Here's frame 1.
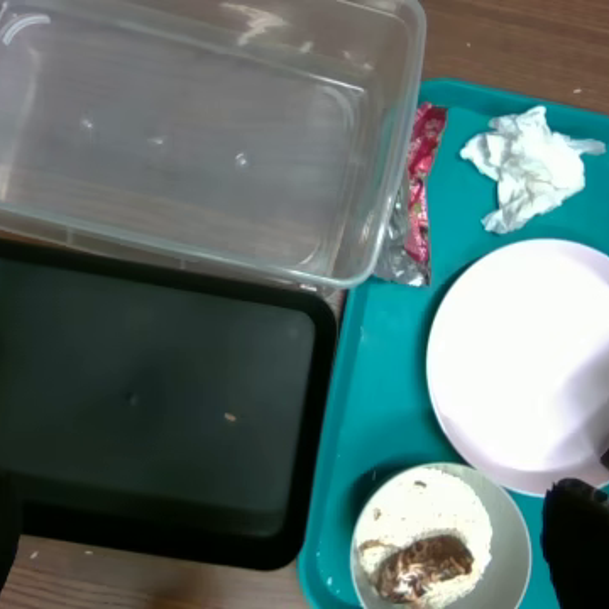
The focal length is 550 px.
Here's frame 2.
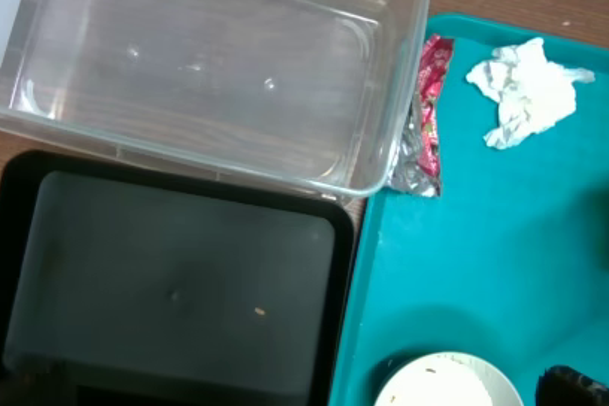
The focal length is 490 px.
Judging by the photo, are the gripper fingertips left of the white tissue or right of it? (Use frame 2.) left
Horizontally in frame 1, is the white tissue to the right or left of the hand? right
